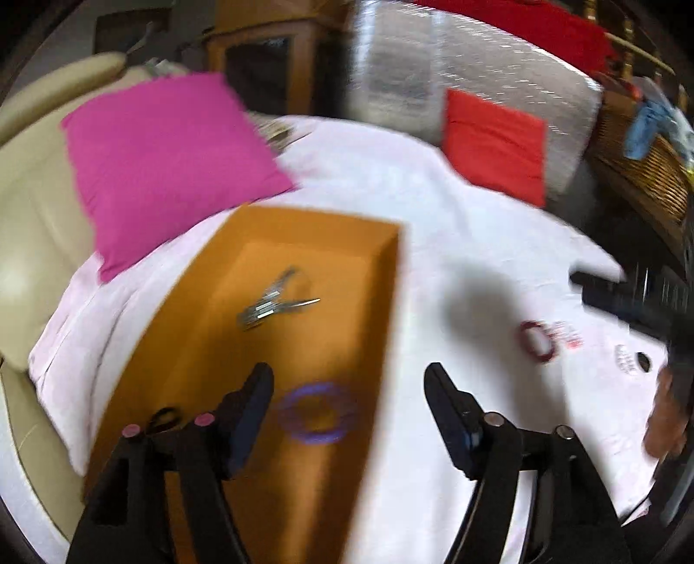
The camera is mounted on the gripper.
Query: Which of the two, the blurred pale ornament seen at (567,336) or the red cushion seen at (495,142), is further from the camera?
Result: red cushion
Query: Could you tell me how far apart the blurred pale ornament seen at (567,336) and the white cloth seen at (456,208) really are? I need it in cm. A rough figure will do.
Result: 31
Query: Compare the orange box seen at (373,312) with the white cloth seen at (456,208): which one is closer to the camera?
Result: orange box
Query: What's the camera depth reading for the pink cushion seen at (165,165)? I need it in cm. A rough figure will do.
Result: 30
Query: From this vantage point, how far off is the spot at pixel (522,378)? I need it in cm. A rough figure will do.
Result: 23
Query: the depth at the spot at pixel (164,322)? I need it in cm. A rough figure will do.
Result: 20
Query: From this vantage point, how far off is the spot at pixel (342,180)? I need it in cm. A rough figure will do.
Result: 53
